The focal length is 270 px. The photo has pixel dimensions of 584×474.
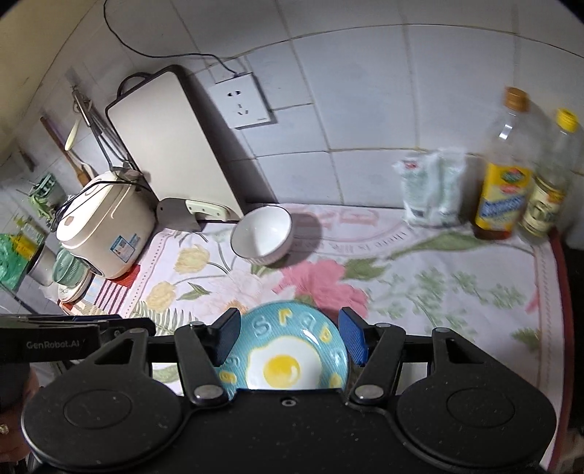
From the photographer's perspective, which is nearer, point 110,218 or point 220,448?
point 220,448

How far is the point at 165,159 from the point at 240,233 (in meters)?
0.24

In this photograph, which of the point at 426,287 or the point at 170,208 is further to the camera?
the point at 170,208

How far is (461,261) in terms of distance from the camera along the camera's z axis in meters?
0.38

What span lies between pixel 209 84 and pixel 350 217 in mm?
355

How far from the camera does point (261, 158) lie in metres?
0.50

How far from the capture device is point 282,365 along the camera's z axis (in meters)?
0.36

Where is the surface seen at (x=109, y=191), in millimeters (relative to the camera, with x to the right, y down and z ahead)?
(-440, -150, 553)

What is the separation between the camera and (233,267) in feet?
1.75

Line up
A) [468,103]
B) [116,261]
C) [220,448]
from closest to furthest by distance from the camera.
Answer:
[220,448], [468,103], [116,261]

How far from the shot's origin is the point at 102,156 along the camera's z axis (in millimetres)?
649

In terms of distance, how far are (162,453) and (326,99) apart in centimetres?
42.0

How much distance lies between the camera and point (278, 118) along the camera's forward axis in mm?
410

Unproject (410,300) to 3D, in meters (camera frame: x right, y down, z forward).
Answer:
(0.185, 0.071, 0.378)

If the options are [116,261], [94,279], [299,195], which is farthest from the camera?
[94,279]

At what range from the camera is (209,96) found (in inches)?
15.70

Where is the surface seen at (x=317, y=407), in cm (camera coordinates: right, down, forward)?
(0.7, 3.5, 5.4)

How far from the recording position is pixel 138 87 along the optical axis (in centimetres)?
39.0

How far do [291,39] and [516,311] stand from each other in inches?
20.02

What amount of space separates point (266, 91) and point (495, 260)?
45.9 cm

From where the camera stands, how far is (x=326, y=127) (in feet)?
1.30

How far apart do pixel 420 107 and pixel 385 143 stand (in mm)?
89

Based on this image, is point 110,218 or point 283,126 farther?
point 110,218
